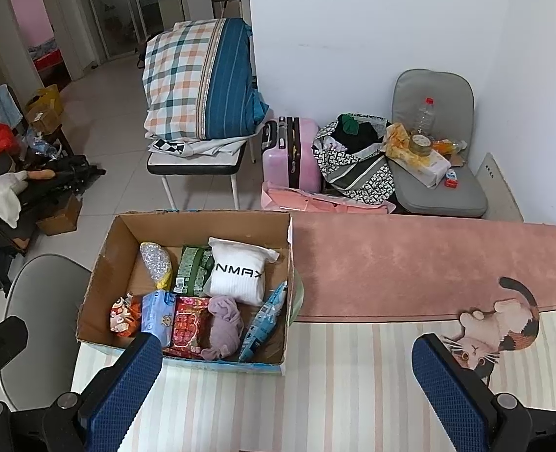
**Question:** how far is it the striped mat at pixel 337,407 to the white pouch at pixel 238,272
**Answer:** about 0.27 m

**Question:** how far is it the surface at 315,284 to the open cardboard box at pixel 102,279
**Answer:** about 0.39 m

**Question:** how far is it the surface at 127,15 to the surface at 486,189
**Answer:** about 4.71 m

